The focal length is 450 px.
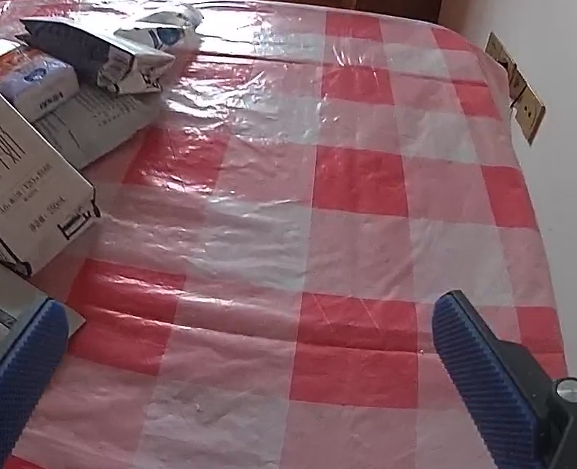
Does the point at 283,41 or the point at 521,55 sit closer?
the point at 283,41

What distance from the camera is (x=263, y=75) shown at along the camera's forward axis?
1.111 ft

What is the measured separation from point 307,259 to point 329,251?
0.01 m

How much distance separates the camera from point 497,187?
27.3 centimetres

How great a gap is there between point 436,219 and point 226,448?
6.64 inches

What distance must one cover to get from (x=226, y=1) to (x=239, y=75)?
0.16m

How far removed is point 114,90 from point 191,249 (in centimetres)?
13.0

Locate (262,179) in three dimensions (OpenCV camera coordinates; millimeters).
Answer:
(-15, -32, 265)

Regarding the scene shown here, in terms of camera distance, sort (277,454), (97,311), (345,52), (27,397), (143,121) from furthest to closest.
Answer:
(345,52)
(143,121)
(97,311)
(277,454)
(27,397)

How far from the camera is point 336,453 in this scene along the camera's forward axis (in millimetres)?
168

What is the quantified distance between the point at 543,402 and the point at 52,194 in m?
0.22

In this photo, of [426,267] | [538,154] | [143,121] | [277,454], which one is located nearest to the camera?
[277,454]

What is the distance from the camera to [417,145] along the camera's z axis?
0.29 m

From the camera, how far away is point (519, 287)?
0.22 m

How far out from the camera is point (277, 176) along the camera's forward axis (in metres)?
0.27

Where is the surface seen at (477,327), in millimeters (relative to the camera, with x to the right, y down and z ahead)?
(44, 23, 97)

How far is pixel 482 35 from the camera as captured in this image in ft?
3.42

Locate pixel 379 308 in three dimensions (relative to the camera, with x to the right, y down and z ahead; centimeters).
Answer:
(4.4, 3.7, 21.3)

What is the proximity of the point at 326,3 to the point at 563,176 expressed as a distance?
1620 mm

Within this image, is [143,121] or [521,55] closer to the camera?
[143,121]

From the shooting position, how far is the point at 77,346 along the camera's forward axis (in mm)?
188

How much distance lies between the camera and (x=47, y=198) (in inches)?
7.85

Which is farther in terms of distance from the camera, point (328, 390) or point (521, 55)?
point (521, 55)
